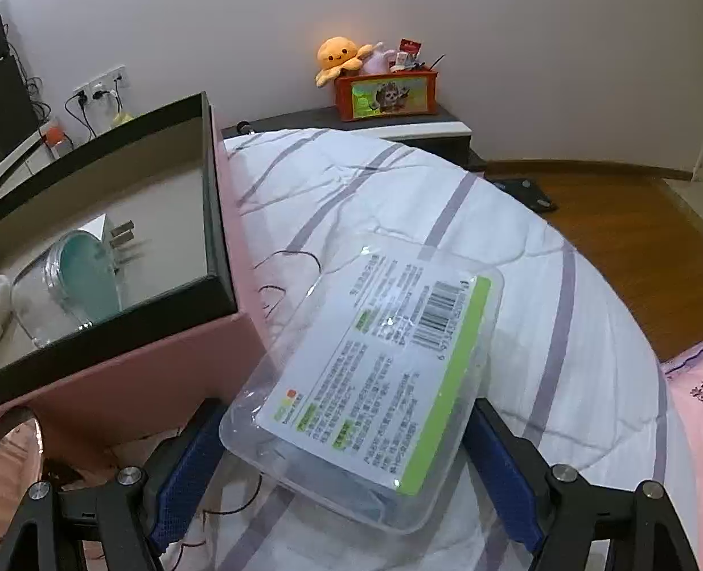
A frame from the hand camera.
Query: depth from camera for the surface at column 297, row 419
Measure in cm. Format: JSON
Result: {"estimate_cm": 8.5}
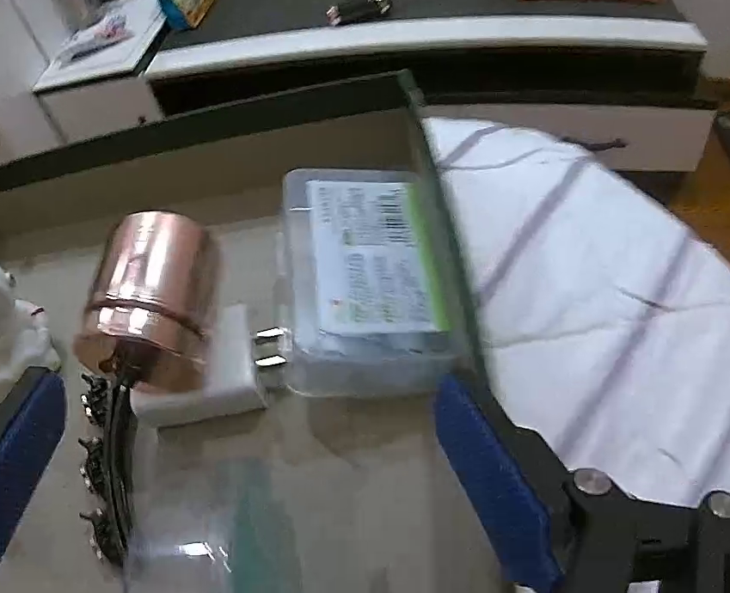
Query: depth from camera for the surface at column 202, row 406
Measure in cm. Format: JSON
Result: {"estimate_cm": 19.0}
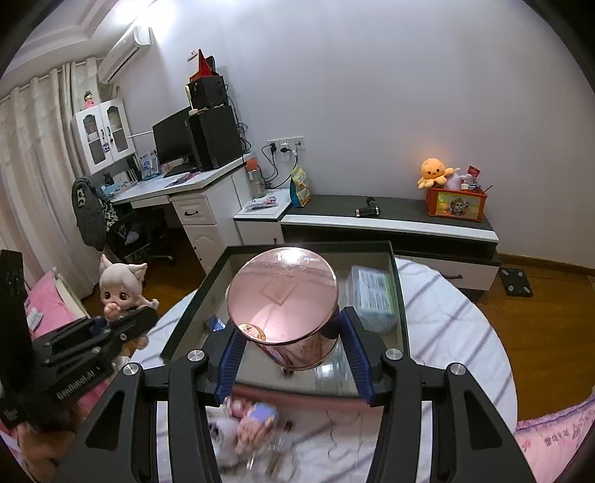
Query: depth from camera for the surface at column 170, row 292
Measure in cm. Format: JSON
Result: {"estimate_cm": 154.0}
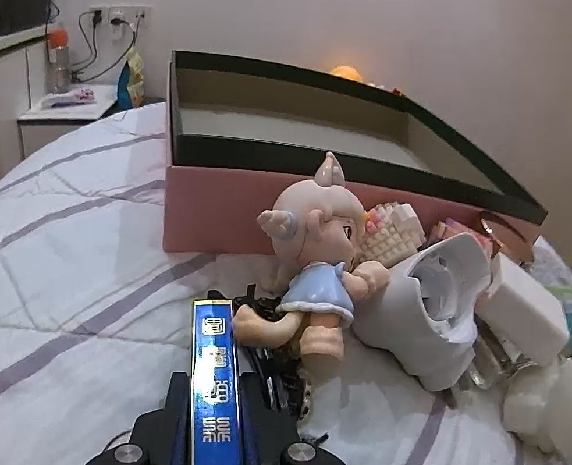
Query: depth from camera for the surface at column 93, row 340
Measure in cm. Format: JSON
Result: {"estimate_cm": 11.1}
